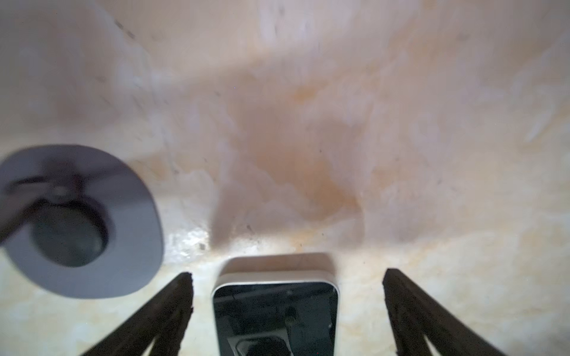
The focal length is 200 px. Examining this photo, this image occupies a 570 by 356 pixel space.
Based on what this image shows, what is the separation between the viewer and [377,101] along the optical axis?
0.096 m

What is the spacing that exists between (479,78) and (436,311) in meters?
0.100

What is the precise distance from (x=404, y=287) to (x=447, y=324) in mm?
18

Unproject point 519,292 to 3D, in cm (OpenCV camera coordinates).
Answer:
(15.2, 7.3, 13.1)

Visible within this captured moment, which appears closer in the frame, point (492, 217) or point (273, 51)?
point (273, 51)

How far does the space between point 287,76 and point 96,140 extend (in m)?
0.094

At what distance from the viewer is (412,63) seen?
92 mm

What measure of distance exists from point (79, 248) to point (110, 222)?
0.016 m

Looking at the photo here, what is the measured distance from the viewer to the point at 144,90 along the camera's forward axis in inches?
3.53

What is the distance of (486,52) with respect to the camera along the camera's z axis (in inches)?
3.66

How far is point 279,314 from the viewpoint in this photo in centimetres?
11.2

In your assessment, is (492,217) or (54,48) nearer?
(54,48)

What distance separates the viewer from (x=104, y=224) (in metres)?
0.102

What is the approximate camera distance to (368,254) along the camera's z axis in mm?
117

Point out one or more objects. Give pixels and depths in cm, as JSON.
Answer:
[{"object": "table", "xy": [308, 123], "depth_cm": 9.7}]

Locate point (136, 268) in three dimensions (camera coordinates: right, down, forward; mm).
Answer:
(-85, 49, 110)

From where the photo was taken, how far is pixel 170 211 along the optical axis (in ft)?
0.342
